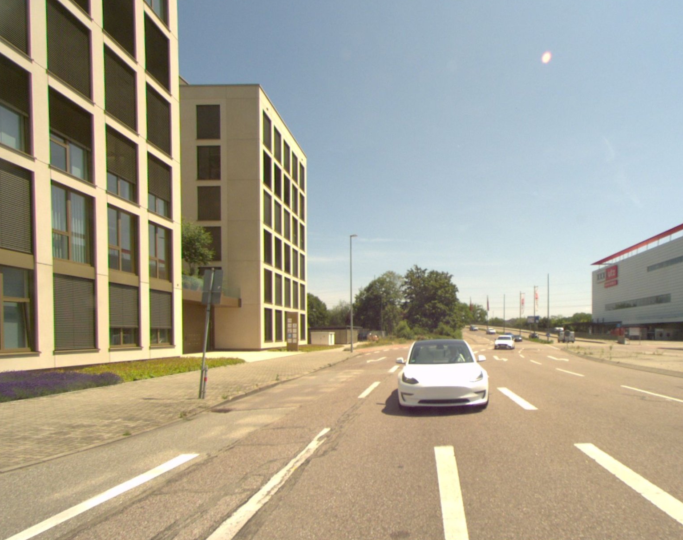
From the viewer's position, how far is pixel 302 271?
163 ft

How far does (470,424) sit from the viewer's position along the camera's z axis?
6.78 metres

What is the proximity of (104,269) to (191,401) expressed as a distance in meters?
11.2

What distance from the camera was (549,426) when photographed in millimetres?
6131

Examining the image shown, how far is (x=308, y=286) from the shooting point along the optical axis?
51240 mm

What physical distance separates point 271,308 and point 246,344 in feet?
13.6

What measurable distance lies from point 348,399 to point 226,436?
3.81m

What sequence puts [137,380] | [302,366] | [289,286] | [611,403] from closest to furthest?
1. [611,403]
2. [137,380]
3. [302,366]
4. [289,286]

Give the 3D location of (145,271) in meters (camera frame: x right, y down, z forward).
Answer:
(-9.45, 0.35, 22.89)

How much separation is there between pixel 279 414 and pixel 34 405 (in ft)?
21.0

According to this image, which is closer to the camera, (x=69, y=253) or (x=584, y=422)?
(x=584, y=422)

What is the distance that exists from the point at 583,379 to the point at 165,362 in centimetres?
1903

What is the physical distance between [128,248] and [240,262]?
38.8 feet

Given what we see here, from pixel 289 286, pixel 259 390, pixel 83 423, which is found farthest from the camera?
pixel 289 286

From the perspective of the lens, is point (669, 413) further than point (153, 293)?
No

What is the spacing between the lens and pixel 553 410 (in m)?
7.43

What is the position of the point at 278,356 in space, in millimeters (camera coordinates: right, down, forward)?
(-4211, 6362, 29959)

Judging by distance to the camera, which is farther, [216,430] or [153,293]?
[153,293]

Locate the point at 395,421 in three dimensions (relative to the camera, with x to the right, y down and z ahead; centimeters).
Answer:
(108, 294, 745)

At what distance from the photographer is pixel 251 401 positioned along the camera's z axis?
38.6 ft

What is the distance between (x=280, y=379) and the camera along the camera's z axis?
17.0 metres

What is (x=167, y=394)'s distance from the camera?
12915 mm

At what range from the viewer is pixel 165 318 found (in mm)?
24371
